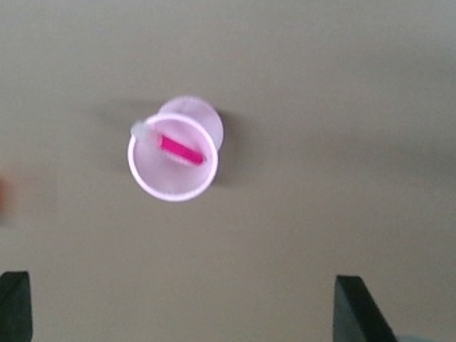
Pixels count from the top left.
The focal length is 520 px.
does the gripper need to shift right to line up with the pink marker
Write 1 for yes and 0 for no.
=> 0
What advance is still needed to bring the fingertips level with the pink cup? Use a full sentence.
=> The pink cup lies ahead of the gripper tips, along the gripper axis, by 340 millimeters.
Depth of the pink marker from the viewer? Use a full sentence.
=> Relative to the camera, the pink marker sits at a depth of 535 millimeters.
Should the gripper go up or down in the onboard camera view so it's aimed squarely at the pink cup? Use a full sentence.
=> In image space, the end effector points at the pink cup after moving up.
